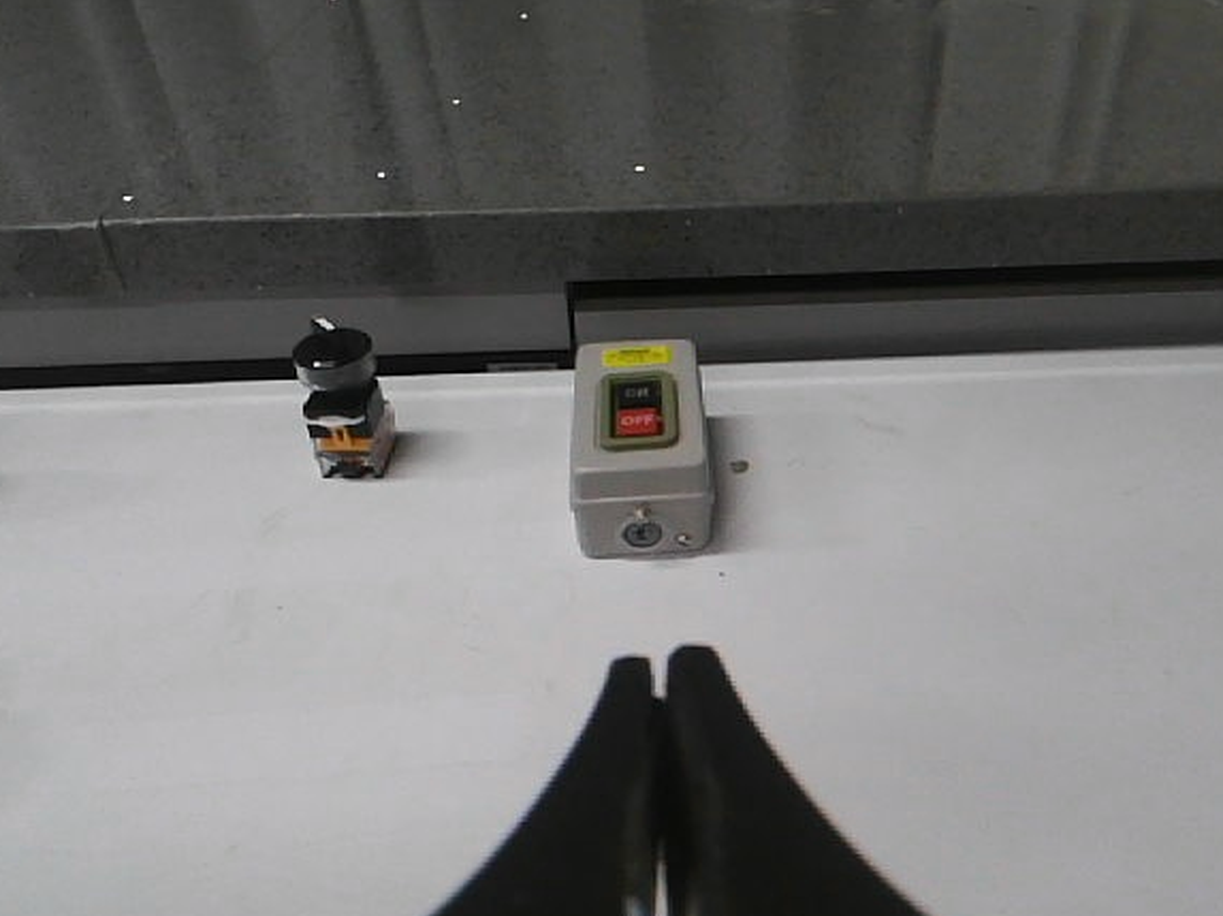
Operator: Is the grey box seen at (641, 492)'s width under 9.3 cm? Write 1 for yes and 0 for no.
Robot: 1
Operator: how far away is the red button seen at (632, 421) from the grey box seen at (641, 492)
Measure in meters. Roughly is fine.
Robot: 0.03 m
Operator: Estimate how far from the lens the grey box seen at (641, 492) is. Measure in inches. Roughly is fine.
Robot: 17 in
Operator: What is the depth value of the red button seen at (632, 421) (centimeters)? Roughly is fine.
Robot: 44 cm
